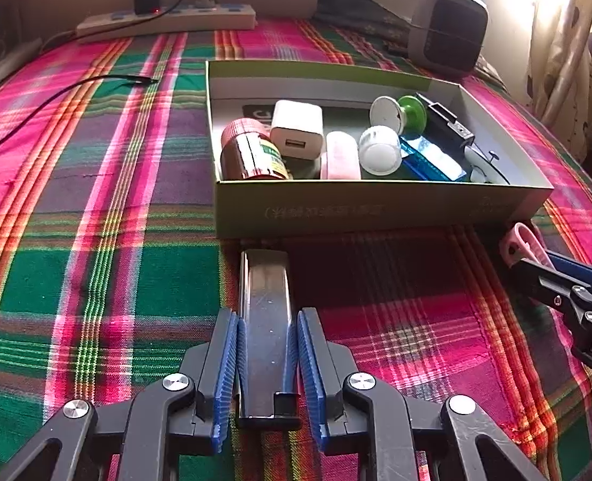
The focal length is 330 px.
Q: checking depth order, the point at (x=533, y=100) or the point at (x=191, y=70) nearer the camera?
a. the point at (x=533, y=100)
b. the point at (x=191, y=70)
A: b
Q: What's the depth to the point at (x=259, y=224)?
a. 5.9 in
b. 3.1 in
A: a
Q: What depth would a depth sensor at the camera report for the point at (x=217, y=12)?
a. 14.3 in
b. 29.6 in
A: a
Q: What's the distance to the point at (x=243, y=417) from the camera position?
a. 2.3 in
b. 3.7 in
A: b
Q: Tell me how far into the scene the point at (x=38, y=297) sits, measured from the camera.
a. 2.8 in
b. 12.1 in
c. 7.5 in
d. 4.6 in
A: d
